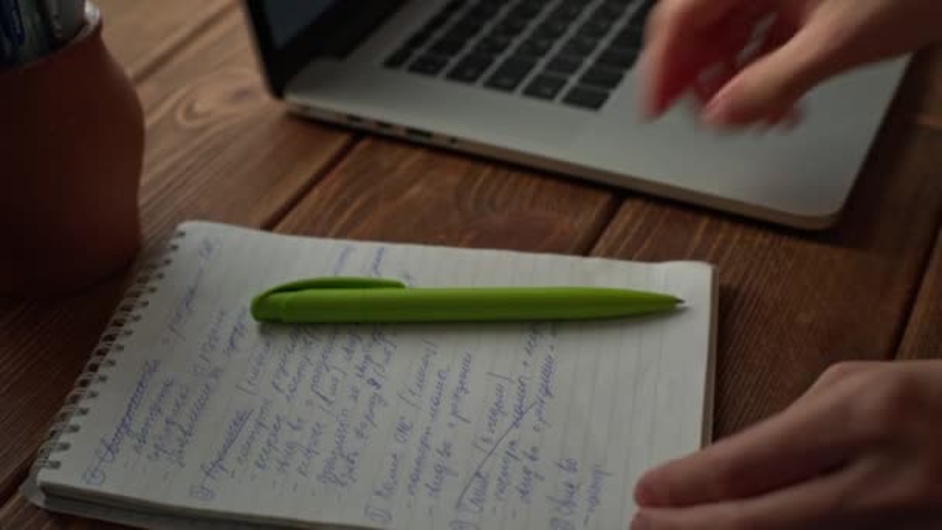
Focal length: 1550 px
### How wide do my fingers need to spread to hold the green pen at (446,302)?
About 1.1 cm across.

### If you measured the green pen at (446,302) with a tape, what would you get along its longest side?
14.0 cm end to end.

### Edge to edge, how wide is the spiral binding wire?
I'd put it at 0.8 cm.

### what length is the pen clip at (326,285)
around 5.1 cm

### Could you work out the distance between the spiral binding wire at (106,352) and the green pen at (446,302)?
Estimated: 11.4 cm.

### What's the depth of the green pen at (446,302) in this frame?
50.7 cm, roughly.

